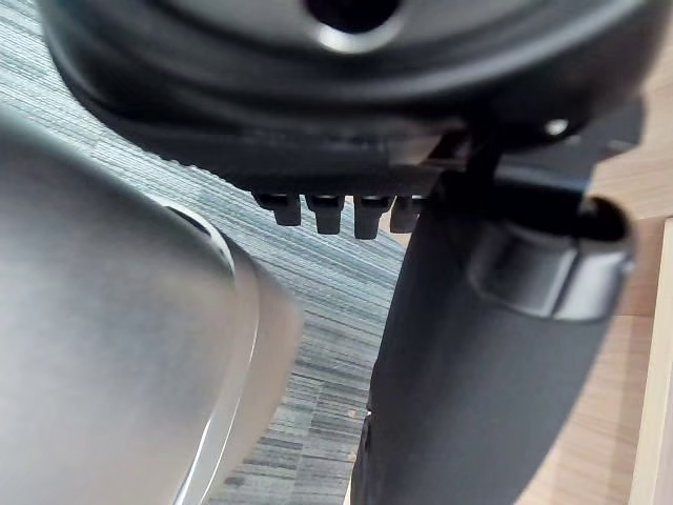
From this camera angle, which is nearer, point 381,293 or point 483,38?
point 483,38

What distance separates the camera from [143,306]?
0.067m

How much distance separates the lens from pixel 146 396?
2.59 inches

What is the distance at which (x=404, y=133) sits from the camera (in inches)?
1.85

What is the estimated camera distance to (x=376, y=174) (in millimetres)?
62

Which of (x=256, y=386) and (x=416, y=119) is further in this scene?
(x=256, y=386)

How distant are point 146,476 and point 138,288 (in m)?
0.040

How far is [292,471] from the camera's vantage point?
1.931 feet

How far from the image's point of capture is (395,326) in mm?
61

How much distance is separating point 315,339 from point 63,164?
1.902 ft

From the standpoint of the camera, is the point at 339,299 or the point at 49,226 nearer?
the point at 49,226

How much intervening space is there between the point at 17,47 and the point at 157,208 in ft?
2.083

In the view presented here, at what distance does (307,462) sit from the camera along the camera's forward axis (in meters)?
0.602

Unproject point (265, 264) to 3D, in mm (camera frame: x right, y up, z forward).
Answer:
(-156, 8, 583)

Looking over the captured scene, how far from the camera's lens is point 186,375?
7.3 centimetres

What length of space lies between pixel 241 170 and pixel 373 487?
75 millimetres

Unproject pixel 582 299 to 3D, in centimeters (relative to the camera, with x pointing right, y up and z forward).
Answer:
(3.0, -0.4, 4.1)

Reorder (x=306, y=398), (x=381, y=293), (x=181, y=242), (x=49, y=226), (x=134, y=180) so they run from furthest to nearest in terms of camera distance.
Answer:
(x=381, y=293) > (x=306, y=398) > (x=134, y=180) > (x=181, y=242) > (x=49, y=226)

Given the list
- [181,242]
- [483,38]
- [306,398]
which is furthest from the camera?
[306,398]

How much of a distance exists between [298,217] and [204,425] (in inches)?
3.29

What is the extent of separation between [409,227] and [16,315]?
0.109m

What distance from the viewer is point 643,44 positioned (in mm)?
38

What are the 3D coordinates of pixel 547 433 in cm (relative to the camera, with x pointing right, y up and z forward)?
(3.2, -2.6, 5.0)
